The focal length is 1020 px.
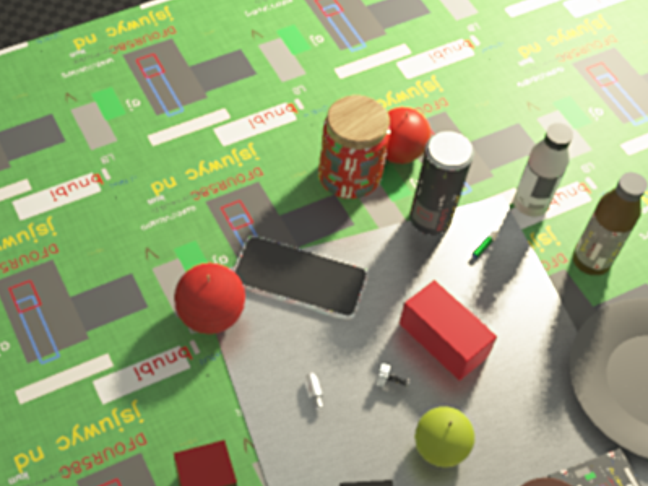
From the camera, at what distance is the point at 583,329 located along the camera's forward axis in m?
1.159

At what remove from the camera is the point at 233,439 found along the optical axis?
3.504ft

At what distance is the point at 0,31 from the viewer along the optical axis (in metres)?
2.336

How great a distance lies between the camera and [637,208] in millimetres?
1128

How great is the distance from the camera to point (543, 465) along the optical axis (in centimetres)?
107.7

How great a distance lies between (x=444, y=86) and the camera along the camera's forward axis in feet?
4.502

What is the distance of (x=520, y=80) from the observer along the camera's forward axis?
1388 millimetres

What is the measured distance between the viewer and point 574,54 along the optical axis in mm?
1421

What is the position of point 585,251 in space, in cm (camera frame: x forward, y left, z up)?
(119.6, -29.9, -1.0)

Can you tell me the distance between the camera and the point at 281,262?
1187 millimetres
